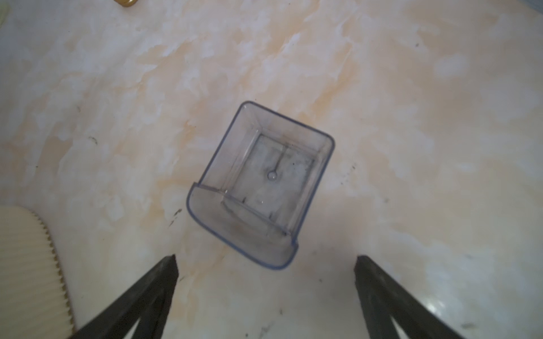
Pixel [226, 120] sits 13 centimeters from the camera.
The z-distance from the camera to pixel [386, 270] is 10 centimeters.
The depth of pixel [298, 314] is 10 centimeters.
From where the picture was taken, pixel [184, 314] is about 11 centimeters away.
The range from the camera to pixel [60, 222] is 14 centimeters.
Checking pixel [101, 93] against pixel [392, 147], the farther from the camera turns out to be pixel [101, 93].
